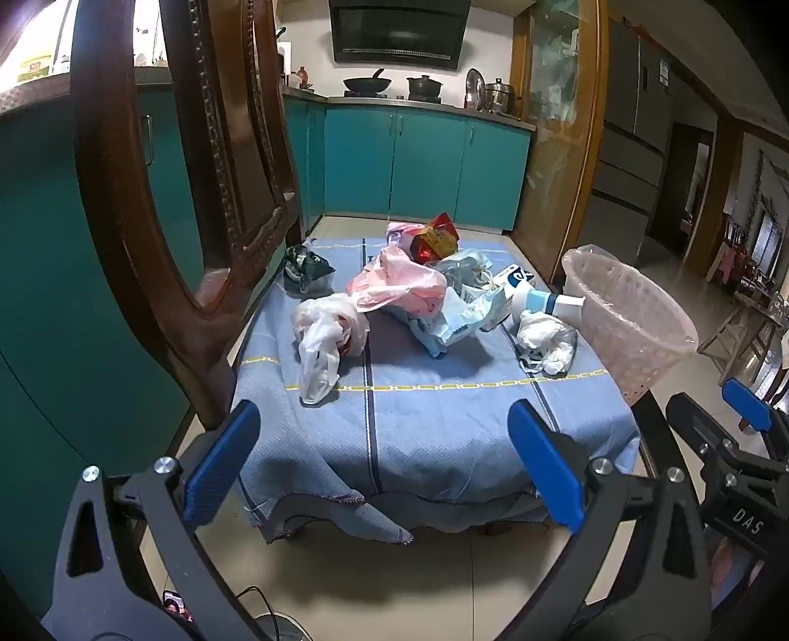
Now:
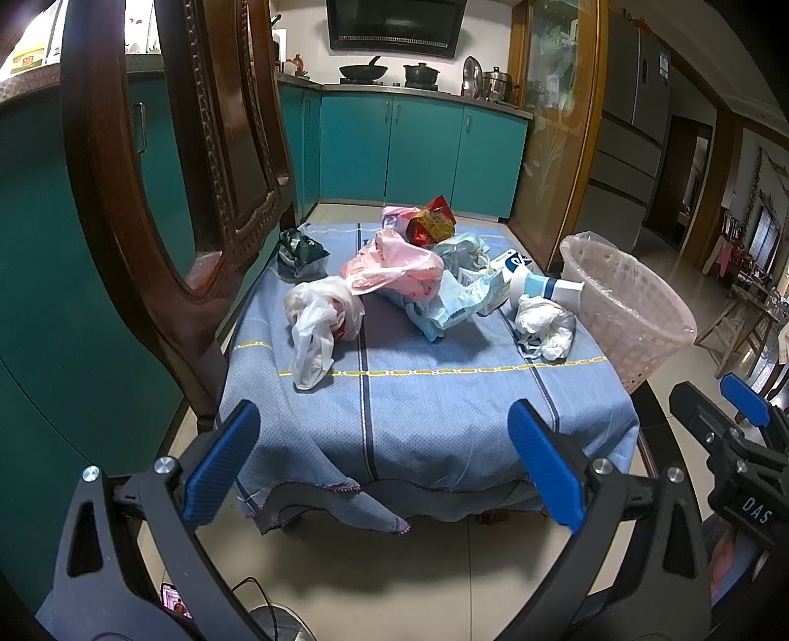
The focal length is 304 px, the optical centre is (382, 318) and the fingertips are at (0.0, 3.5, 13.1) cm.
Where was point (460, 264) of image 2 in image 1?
[463, 280]
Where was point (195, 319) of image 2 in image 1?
[204, 334]
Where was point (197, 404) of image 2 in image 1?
[206, 416]
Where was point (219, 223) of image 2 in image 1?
[228, 240]
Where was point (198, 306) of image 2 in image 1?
[207, 322]
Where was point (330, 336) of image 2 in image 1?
[336, 352]
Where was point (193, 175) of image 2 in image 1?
[202, 191]
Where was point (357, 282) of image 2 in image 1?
[362, 300]
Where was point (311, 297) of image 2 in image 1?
[318, 314]
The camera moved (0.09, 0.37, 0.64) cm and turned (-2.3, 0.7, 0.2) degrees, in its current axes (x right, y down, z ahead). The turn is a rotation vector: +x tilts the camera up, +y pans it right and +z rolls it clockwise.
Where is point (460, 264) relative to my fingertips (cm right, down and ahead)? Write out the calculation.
Match in image 1: (463, 280)
Lens distortion: small
With the camera's turn undone = (463, 280) rotated by (2.3, -0.7, -0.2) degrees = (459, 267)
Disparity in y = 267 - 264 = 3 px, too small to triangulate
Depth by eye ≈ 34.9 cm
Right of the camera ≈ 9.3 cm
Down from the camera ≈ -6.5 cm
From the fingertips = (right, down, depth) - fingertips = (9.3, -6.5, 34.9) - (0.0, 3.5, 13.1) = (9.3, -10.0, 21.8) cm
Between the fingers? no
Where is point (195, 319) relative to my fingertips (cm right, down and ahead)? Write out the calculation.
Match in image 1: (204, 334)
Lens distortion: too large to triangulate
Depth by eye ≈ 17.5 cm
Right of the camera ≈ -12.5 cm
Down from the camera ≈ 0.0 cm
From the fingertips = (right, down, depth) - fingertips = (-12.5, 0.0, 17.5) - (0.0, 3.5, 13.1) = (-12.5, -3.5, 4.4) cm
Between the fingers? no
